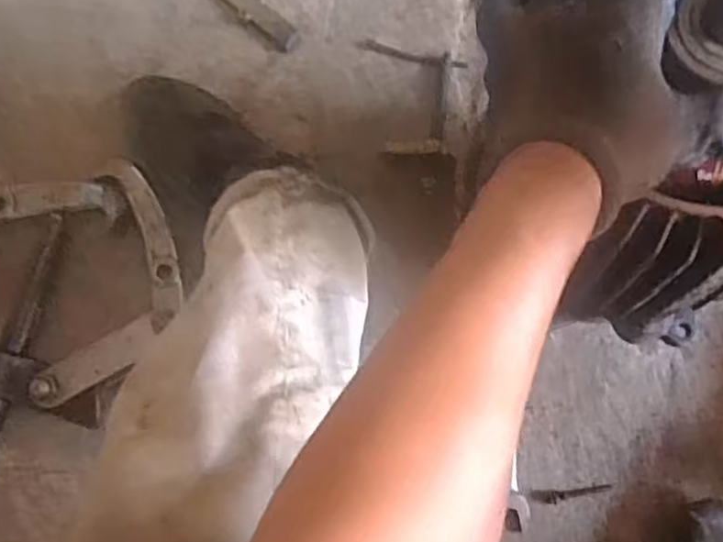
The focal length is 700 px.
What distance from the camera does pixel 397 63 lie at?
734mm

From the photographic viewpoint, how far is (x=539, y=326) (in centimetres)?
28.4

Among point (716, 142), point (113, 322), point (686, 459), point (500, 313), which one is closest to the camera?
point (500, 313)

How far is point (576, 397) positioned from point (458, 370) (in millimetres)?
413

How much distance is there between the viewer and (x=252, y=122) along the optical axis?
0.729m

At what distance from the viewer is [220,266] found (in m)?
0.506

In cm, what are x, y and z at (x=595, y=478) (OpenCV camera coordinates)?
(21.3, 18.9, 59.5)

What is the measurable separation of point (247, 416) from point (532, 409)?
1.025 feet

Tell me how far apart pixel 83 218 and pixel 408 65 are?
0.342 m

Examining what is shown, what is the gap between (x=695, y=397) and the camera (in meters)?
0.608

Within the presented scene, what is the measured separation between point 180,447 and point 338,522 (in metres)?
0.184

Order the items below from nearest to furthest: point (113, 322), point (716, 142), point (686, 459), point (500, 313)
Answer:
point (500, 313) < point (716, 142) < point (686, 459) < point (113, 322)

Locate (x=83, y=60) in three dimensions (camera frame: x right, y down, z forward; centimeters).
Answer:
(-27.0, -19.6, 76.0)

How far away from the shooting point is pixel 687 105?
0.337 meters

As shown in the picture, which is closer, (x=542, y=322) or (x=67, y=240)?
(x=542, y=322)

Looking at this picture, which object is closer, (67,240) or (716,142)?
(716,142)

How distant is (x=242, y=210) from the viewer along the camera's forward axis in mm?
544

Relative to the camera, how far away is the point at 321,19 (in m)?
0.756

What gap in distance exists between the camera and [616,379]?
62.2 centimetres

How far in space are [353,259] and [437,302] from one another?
322mm

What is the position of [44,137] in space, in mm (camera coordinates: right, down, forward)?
(-307, -121, 744)

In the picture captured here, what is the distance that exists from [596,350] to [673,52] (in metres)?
0.331

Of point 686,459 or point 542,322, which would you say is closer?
point 542,322
